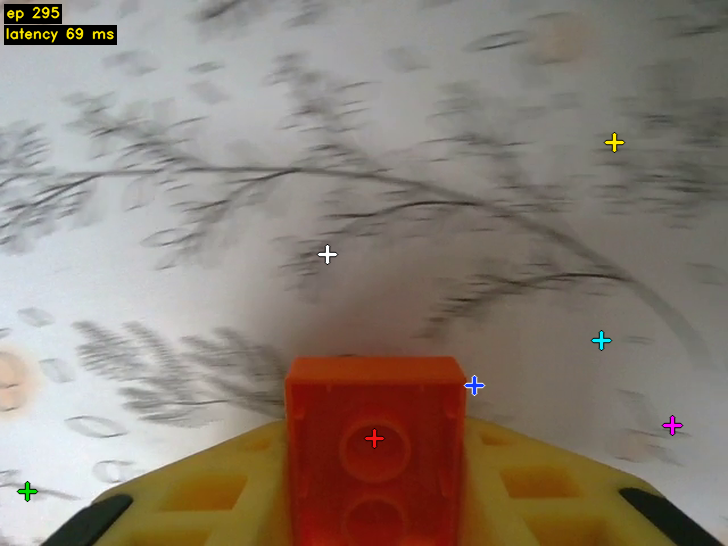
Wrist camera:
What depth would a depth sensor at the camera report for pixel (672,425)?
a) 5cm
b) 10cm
b)

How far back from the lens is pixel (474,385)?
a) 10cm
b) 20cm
a)

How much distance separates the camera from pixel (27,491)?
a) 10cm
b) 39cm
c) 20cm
a)

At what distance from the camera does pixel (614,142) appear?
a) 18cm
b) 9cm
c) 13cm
b)

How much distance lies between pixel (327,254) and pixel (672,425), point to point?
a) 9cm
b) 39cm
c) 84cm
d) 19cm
a)

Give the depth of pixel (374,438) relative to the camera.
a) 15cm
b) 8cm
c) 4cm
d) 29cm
b)

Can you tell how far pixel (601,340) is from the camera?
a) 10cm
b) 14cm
a)

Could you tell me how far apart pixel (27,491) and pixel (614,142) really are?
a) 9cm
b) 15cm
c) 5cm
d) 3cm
b)

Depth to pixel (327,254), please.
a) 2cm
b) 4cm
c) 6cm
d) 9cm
d)

